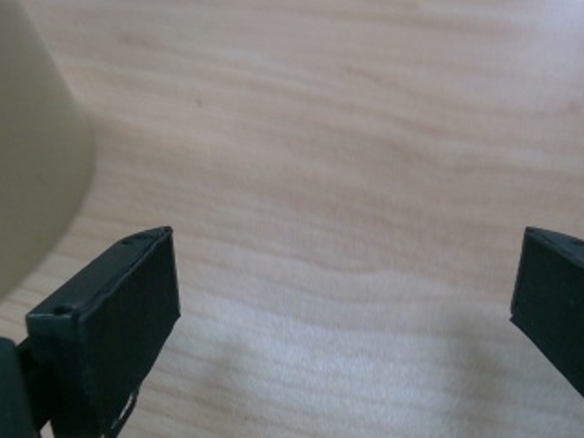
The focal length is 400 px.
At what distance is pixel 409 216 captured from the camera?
0.136m

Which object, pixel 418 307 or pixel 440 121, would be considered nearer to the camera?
pixel 418 307

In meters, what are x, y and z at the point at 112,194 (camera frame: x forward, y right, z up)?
(0.152, -0.067, 0.009)

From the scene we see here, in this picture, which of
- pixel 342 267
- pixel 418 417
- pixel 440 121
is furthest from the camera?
pixel 440 121

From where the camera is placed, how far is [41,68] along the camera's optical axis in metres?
0.133

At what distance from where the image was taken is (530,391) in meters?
0.104

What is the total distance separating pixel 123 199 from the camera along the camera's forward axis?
15.0 cm

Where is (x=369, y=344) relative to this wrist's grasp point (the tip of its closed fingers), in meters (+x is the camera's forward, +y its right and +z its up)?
(0.003, 0.008, -0.030)

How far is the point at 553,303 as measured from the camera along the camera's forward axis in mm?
77

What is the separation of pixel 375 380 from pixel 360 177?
7.1cm

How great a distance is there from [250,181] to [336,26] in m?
0.103

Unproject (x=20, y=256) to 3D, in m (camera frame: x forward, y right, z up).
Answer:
(0.129, -0.086, -0.012)

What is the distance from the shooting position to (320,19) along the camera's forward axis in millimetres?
202

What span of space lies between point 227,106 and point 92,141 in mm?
57

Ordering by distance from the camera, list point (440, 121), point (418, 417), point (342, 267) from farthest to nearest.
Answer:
1. point (440, 121)
2. point (342, 267)
3. point (418, 417)

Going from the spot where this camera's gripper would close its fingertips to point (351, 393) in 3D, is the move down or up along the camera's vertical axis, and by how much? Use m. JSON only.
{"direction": "down", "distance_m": 0.041}

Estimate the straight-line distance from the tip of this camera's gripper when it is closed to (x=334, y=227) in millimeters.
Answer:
24

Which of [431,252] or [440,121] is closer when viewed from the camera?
[431,252]

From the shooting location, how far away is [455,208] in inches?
5.34

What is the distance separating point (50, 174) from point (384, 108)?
0.126 metres

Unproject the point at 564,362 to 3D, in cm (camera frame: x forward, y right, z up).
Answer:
(7.5, 5.4, -2.8)

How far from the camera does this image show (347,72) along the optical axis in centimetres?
17.8

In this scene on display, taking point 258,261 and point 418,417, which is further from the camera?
point 258,261

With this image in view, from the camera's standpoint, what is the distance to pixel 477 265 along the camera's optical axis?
0.407 ft

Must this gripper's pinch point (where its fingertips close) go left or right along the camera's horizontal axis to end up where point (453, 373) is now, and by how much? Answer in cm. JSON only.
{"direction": "right", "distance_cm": 3.1}

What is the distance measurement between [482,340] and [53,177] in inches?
5.75

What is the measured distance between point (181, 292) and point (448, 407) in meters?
0.085
